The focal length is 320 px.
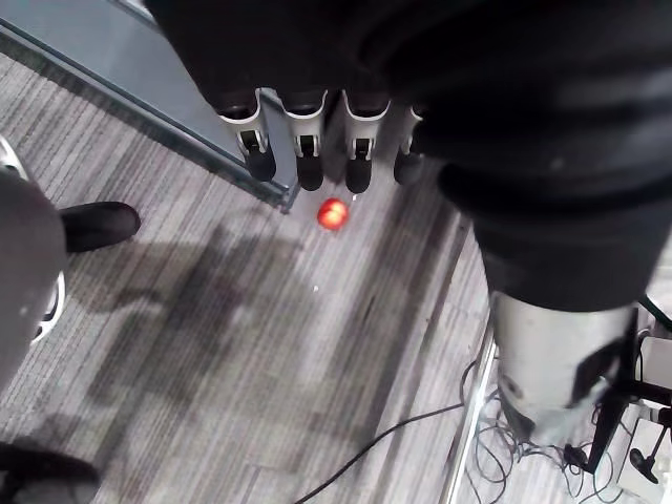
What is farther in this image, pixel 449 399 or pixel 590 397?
pixel 449 399

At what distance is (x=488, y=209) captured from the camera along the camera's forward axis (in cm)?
6.1

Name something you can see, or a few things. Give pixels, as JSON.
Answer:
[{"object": "small red ball", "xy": [331, 214]}]

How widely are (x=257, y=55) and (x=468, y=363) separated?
2.071 feet

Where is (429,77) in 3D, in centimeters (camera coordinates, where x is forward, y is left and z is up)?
(5.4, -1.4, 3.2)

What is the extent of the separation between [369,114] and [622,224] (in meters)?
0.10

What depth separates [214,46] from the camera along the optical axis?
0.07m

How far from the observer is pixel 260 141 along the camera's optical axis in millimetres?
134

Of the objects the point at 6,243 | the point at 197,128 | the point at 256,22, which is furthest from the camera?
the point at 197,128

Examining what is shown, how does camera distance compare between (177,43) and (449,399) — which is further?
(449,399)

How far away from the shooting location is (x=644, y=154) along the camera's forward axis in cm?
4.8

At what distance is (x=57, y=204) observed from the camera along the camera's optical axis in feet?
1.28

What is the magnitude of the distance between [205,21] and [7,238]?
0.461ft

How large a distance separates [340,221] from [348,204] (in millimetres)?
52

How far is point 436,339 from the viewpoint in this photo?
1.869 ft

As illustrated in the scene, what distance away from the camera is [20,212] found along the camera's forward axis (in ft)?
0.48

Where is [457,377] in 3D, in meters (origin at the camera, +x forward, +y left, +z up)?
(0.591, -0.207, -0.213)

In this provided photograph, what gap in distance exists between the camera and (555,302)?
68 millimetres
